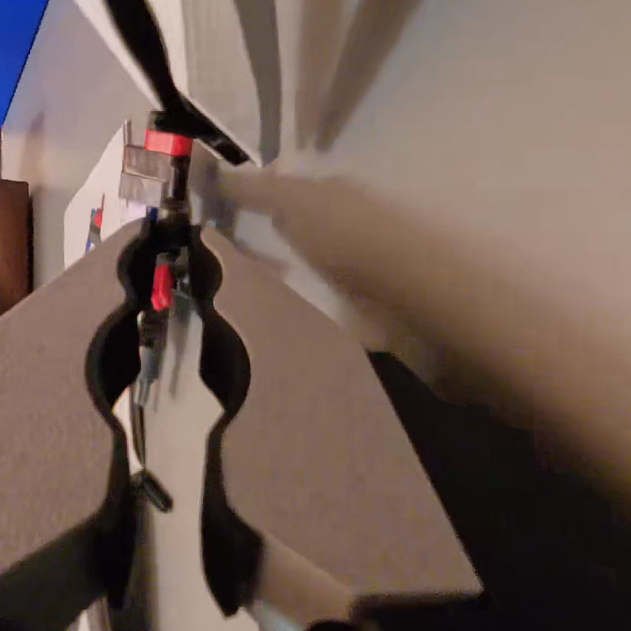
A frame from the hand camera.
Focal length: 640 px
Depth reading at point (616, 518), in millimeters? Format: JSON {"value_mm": 92}
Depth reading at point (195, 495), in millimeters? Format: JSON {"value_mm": 189}
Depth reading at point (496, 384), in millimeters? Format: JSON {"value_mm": 106}
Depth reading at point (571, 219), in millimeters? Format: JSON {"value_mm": 98}
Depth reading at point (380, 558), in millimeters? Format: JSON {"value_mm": 72}
